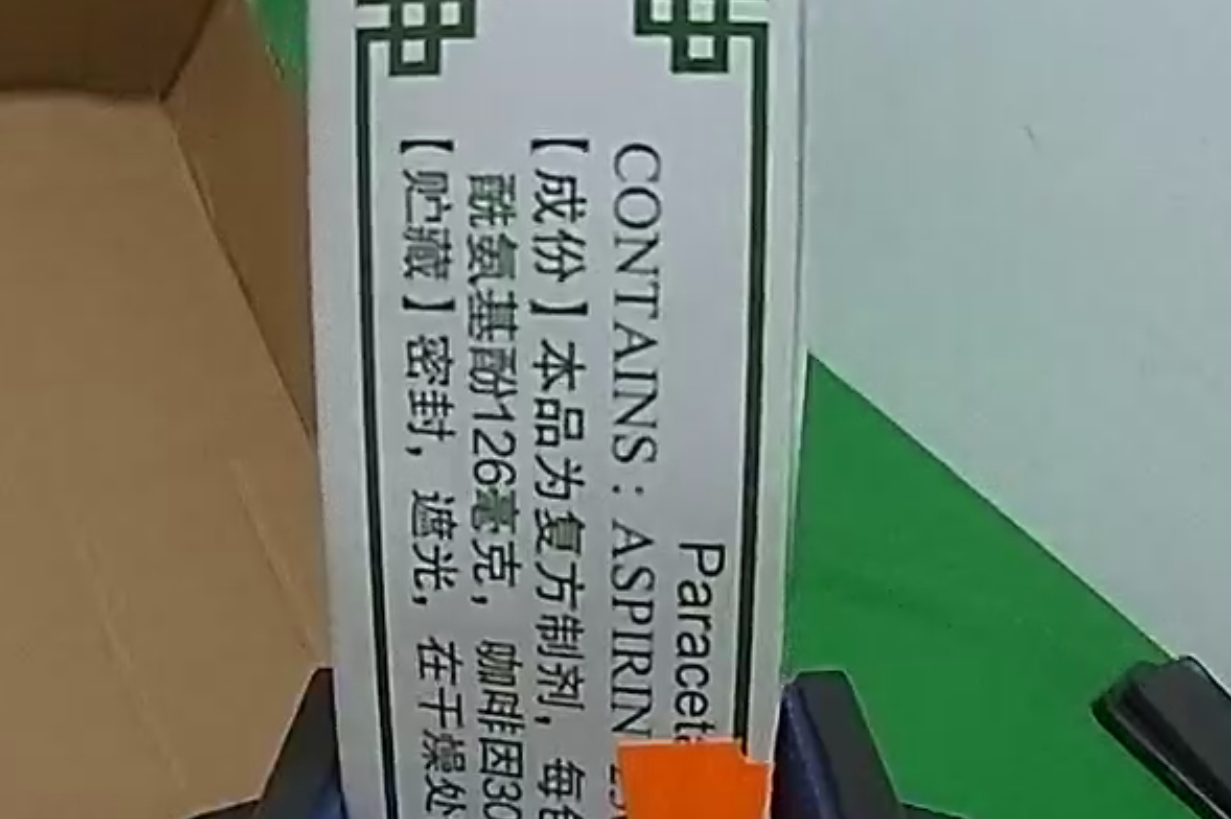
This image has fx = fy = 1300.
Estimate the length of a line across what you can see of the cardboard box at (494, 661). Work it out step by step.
Actual size ≈ 3.8 cm
Endpoints: (337, 661), (778, 661)
Size in the image = 778 − 337 = 441 px
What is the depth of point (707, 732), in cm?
10.6
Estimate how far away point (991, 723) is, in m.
0.60
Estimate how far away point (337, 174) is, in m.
0.10
